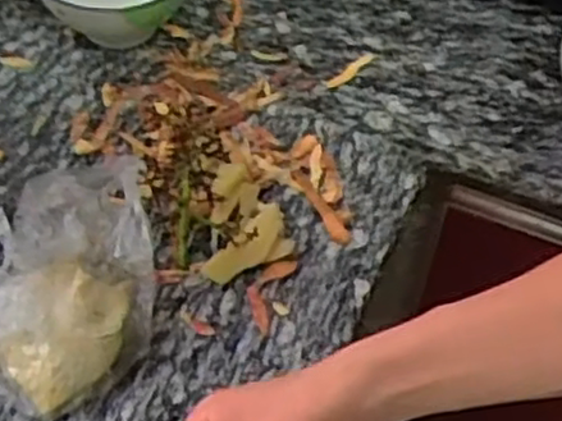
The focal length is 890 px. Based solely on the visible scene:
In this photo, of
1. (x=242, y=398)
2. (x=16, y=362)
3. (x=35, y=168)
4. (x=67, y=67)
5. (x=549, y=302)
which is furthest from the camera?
(x=67, y=67)

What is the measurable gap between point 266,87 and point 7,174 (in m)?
0.244

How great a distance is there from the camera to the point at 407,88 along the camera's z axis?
2.732ft

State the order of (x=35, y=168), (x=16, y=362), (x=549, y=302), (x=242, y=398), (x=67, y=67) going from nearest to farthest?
1. (x=549, y=302)
2. (x=242, y=398)
3. (x=16, y=362)
4. (x=35, y=168)
5. (x=67, y=67)

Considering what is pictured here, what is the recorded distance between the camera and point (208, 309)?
27.19 inches

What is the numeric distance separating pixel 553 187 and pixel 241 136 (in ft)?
0.913

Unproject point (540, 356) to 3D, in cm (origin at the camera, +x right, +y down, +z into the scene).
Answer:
(11.9, 6.7, 40.2)

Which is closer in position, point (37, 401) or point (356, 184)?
point (37, 401)

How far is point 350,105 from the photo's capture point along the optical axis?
2.684 ft

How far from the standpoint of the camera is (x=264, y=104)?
81.7 cm

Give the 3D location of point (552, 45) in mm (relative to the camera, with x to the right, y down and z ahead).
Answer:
(266, -162, 862)

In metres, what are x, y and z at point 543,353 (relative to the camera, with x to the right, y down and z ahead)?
(0.120, 0.066, 0.400)

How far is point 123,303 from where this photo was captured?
664mm

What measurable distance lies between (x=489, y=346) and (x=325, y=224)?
33.3cm

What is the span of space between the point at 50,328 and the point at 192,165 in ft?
0.586

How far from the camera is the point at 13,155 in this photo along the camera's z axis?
775 millimetres

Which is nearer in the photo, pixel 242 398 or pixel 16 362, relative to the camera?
pixel 242 398

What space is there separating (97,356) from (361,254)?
0.227 meters

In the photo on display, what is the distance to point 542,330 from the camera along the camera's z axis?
0.399m

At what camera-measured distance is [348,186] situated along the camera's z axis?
766mm

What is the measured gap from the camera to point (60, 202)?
2.164 feet

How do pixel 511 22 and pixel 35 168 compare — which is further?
pixel 511 22

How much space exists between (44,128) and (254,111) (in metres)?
0.188
